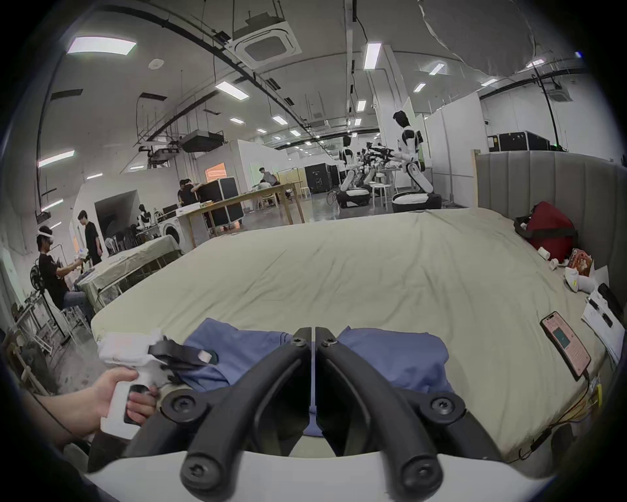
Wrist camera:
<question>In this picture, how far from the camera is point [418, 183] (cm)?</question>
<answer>About 216.2 cm.</answer>
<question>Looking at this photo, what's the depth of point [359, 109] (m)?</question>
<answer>About 5.683 m from the camera.</answer>
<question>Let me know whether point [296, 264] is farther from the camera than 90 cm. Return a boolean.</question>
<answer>false</answer>
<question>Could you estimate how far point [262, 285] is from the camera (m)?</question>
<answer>That's 0.523 m.</answer>
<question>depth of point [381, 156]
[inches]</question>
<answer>Roughly 93.8 in from the viewpoint.</answer>
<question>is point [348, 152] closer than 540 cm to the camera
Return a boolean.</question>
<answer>true</answer>
